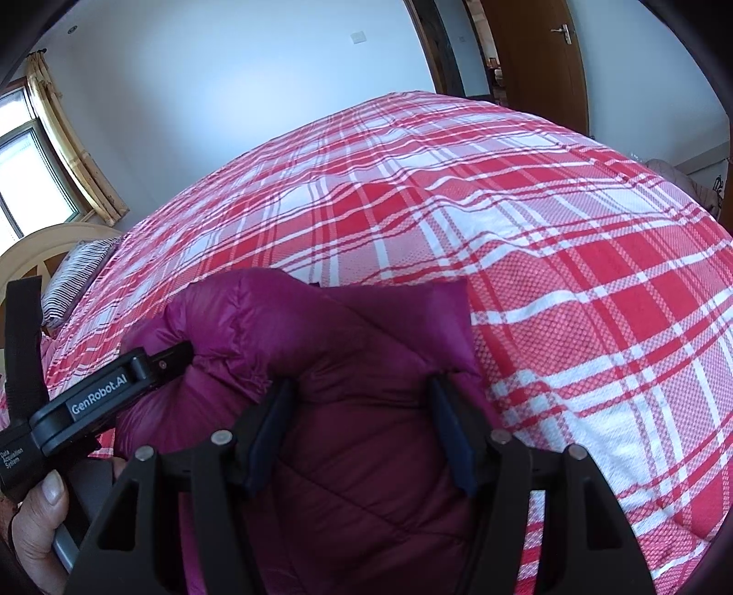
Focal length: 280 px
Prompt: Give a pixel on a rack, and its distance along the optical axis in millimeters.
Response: I can't find the rack in this picture.

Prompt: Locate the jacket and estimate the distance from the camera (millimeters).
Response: (348, 357), 113 millimeters

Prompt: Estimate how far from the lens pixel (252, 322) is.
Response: About 118 millimeters.

